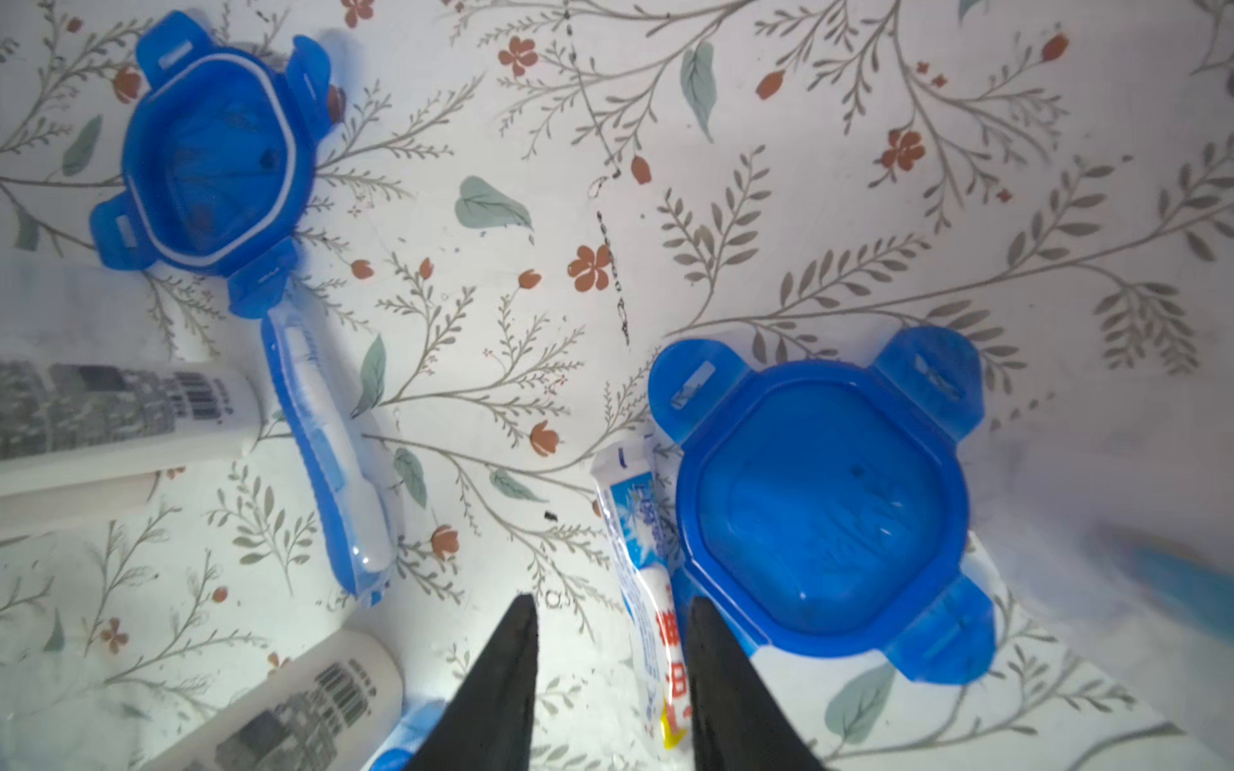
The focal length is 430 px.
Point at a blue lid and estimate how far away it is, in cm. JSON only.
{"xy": [820, 483], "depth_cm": 14.0}
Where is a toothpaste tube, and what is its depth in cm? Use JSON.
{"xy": [623, 472], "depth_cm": 13.9}
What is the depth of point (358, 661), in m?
0.15
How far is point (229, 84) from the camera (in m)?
0.18
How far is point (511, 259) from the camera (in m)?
0.16
